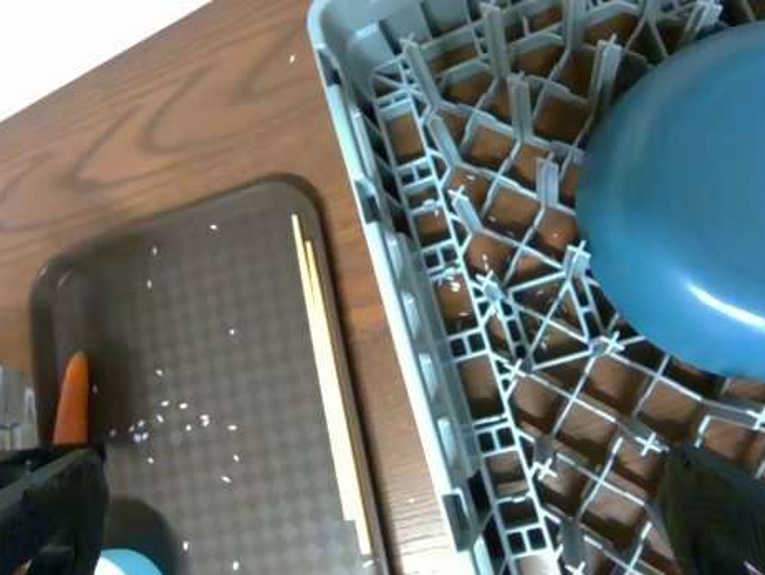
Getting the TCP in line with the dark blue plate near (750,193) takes 17.6 cm to the right and 0.9 cm up.
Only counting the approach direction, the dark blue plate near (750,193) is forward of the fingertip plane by 18.6 cm.
